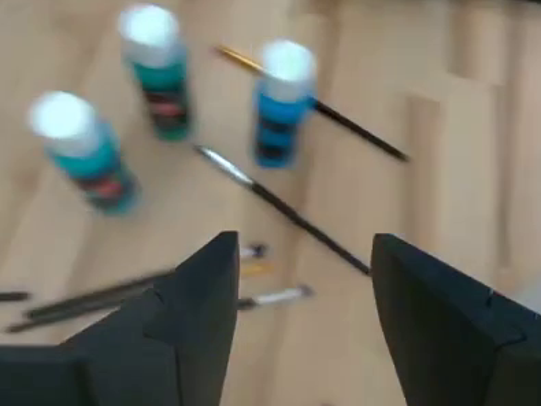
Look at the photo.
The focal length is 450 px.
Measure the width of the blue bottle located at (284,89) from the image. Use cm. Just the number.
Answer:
3.3
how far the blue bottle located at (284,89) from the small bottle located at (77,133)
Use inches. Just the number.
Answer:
4.2
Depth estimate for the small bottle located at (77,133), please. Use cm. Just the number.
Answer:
21.2
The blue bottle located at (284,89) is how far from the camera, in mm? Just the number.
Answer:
241
